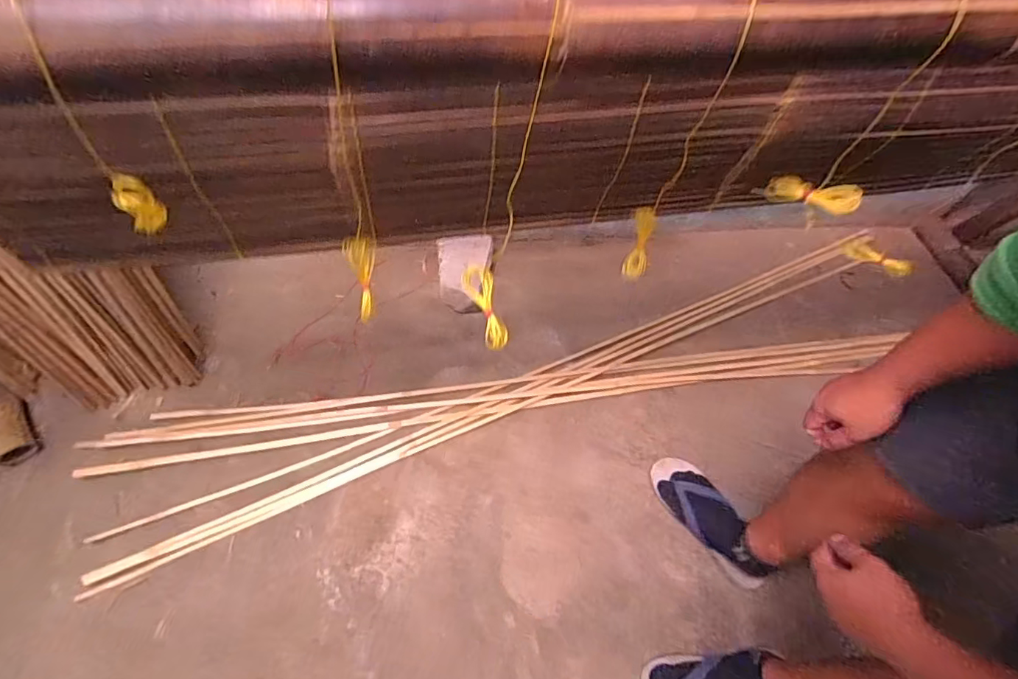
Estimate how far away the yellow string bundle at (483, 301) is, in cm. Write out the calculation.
Edges: (474, 266), (495, 350)
Real size ~ 9.3 cm
Apparent size = sqrt((495 - 474)**2 + (350 - 266)**2) = 87 px
Focal length ~ 510 px
Distance = focal length * real size / apparent size = 510 * 9.3 / 87 = 54.5 cm
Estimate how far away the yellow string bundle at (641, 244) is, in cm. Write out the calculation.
Edges: (649, 207), (631, 280)
Real size ~ 9.9 cm
Apparent size = sqrt((649 - 631)**2 + (280 - 207)**2) = 75 px
Distance = focal length * real size / apparent size = 510 * 9.9 / 75 = 67.3 cm
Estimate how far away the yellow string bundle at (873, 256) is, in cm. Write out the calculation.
Edges: (847, 242), (905, 275)
Real size ~ 9.3 cm
Apparent size = sqrt((905 - 847)**2 + (275 - 242)**2) = 67 px
Distance = focal length * real size / apparent size = 510 * 9.3 / 67 = 70.8 cm
